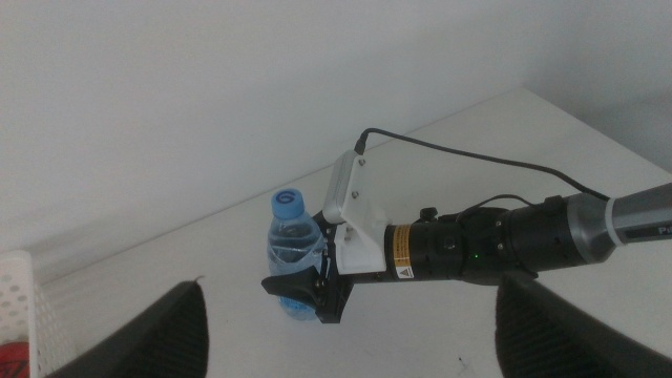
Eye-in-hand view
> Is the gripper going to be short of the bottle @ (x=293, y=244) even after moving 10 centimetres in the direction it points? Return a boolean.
True
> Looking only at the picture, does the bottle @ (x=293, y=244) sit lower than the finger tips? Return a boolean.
False
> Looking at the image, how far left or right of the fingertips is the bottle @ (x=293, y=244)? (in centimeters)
4.6 centimetres left
